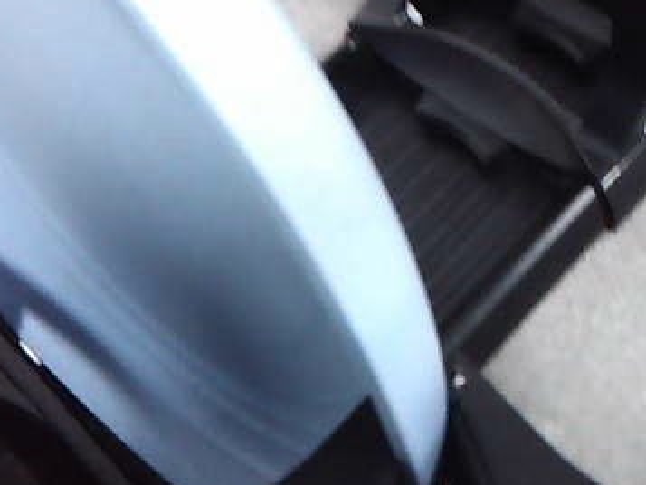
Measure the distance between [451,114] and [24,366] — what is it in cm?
15.0

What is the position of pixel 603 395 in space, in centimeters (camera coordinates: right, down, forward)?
(7.9, 4.4, 22.7)

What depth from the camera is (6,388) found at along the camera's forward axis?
0.243 m

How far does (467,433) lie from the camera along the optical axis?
101 mm

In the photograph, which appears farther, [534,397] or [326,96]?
[534,397]

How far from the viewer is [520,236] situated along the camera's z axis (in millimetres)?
243

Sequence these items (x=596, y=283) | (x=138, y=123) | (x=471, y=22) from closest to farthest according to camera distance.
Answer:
(x=138, y=123) → (x=596, y=283) → (x=471, y=22)

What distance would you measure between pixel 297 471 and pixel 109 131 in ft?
0.202

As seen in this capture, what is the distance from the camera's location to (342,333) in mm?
85

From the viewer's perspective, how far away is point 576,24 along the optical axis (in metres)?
0.269

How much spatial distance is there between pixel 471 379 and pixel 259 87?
0.063 metres

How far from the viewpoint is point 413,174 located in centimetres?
27.3

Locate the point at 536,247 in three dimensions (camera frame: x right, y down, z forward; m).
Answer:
(0.062, 0.001, 0.233)

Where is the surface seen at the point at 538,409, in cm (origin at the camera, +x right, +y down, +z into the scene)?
(6.1, 4.8, 23.1)

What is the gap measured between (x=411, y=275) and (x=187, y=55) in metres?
0.036

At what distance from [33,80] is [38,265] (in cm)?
5.3

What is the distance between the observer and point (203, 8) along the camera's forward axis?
72mm

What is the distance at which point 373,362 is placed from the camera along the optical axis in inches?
3.41

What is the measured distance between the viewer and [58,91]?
13.1 cm

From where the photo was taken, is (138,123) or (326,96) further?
(138,123)

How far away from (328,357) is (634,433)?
0.131 meters

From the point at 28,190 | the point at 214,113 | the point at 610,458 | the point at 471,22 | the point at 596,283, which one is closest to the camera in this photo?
the point at 214,113

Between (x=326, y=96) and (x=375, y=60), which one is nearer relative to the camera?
(x=326, y=96)
